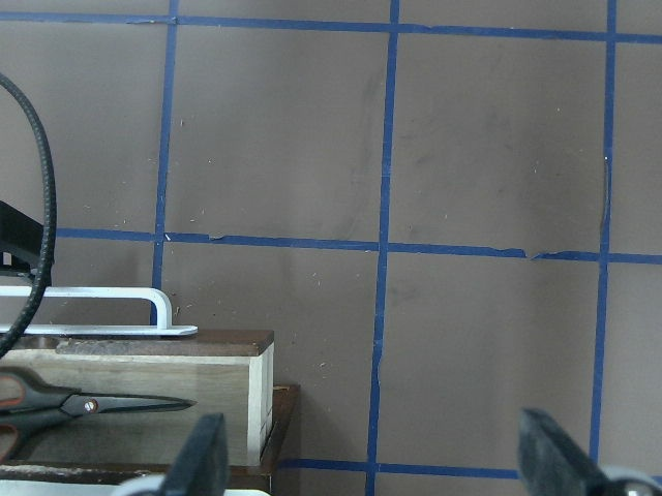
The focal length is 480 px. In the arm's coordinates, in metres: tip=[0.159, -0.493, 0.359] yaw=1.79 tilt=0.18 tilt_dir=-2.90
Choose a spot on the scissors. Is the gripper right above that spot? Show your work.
Scissors: at (35, 405)
Spot straight below the gripper: (350, 327)
Error right in the picture ~ -0.246 m
Error up in the picture ~ -0.042 m
Picture right, in the arm's axes = (cos(yaw), sin(yaw)) = (cos(1.79), sin(1.79)) = (-0.217, 0.976)
Picture up, in the arm's axes = (-sin(yaw), cos(yaw)) = (-0.976, -0.217)
Move = error right * picture right + error up * picture up = -0.246 * (-0.217, 0.976) + (-0.042) * (-0.976, -0.217) = (0.094, -0.231) m
Target = tip + move = (0.159, -0.493) + (0.094, -0.231) = (0.253, -0.724) m
Distance to move = sqrt(0.094**2 + (-0.231)**2) = 0.249 m
Lined up (within 0.02 m)? 0.249 >= 0.02, so no
